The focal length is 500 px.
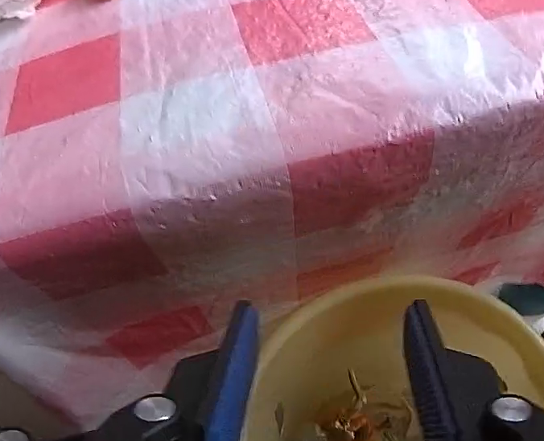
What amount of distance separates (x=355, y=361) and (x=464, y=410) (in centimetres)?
35.8

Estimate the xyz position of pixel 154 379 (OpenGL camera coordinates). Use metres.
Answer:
(-0.079, -0.105, -0.311)

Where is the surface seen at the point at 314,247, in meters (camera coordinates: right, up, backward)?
(0.020, -0.013, -0.234)

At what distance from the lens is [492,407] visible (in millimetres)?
74

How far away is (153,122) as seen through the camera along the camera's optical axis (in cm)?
18.3

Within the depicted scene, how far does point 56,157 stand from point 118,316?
9.6 cm

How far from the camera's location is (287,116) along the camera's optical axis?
0.586ft

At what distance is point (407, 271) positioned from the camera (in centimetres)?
32.9

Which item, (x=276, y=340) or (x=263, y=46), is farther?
(x=276, y=340)

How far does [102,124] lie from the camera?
186mm

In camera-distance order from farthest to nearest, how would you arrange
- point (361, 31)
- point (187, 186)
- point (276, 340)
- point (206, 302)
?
point (276, 340)
point (206, 302)
point (361, 31)
point (187, 186)

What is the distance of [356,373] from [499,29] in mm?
329

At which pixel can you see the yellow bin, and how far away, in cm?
(523,360), 30.3 cm

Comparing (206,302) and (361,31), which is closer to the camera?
(361,31)

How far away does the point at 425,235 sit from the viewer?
27.7 centimetres

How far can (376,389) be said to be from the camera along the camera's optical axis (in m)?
0.423

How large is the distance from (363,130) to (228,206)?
0.182 feet

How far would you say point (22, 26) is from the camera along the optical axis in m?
0.239
